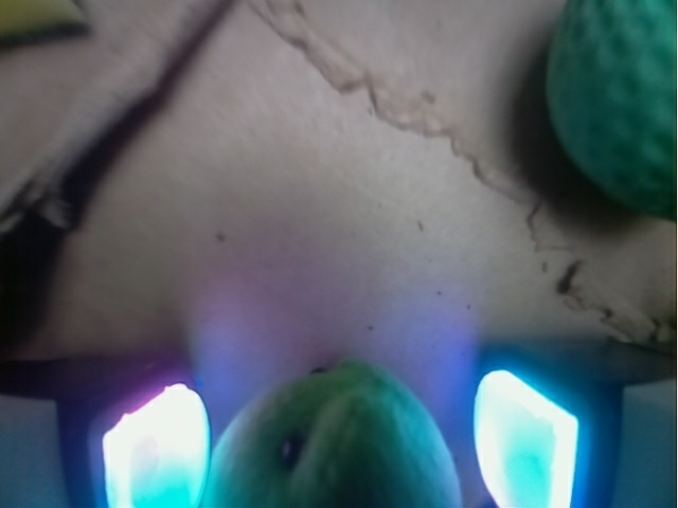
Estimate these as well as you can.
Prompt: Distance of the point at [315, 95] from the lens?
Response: 0.057 m.

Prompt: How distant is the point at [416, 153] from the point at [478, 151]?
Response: 0.011 m.

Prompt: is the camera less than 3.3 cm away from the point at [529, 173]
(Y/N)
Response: N.

